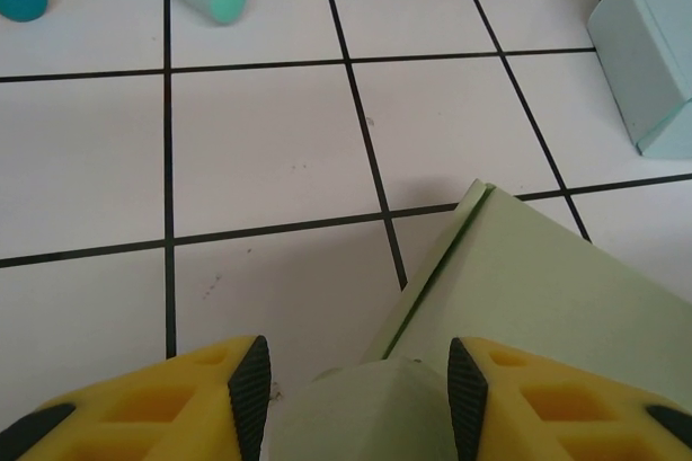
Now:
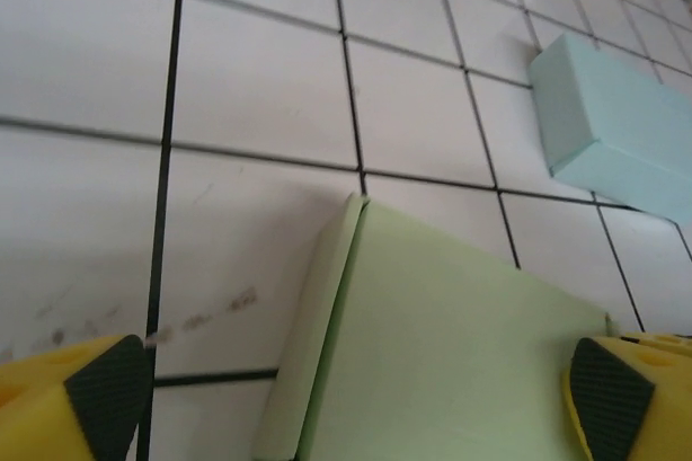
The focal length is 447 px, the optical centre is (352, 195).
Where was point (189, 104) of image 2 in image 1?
[188, 192]
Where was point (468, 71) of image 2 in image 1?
[505, 55]
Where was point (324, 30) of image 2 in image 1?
[325, 65]
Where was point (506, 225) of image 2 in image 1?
[585, 235]
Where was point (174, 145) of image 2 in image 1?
[177, 243]
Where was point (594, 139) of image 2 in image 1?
[686, 99]
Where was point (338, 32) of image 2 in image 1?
[342, 61]
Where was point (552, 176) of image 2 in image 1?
[641, 154]
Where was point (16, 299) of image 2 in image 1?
hidden
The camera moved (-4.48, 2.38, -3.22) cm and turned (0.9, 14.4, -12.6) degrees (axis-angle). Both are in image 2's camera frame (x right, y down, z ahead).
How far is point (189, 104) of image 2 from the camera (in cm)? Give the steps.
Same point in image 1: (188, 192)
Lens distortion: small
With the camera's turn undone = (188, 192) rotated by (-0.9, -14.4, 12.6) degrees = (50, 145)
Shift in x = 50 - 189 = -139 px
Pixels from centre = 50 - 352 = -302 px
Depth = (focal length * move right - pixels from centre * move ahead) / shift = (447 * (-4.48) - (-302) * (-3.22)) / (-139) = (-2002.56 - 972.44) / (-139) = -2975 / (-139) = 21.4 cm
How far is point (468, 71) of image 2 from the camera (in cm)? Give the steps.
Same point in image 1: (505, 55)
Lens distortion: small
With the camera's turn undone = (505, 55) rotated by (-0.9, -14.4, 12.6) degrees = (412, 93)
Shift in x = 412 - 468 = -56 px
Pixels from centre = 412 - 352 = 60 px
Depth = (focal length * move right - pixels from centre * move ahead) / shift = (447 * (-4.48) - 60 * (-3.22)) / (-56) = (-2002.56 - (-193.2)) / (-56) = -1809.36 / (-56) = 32.3 cm
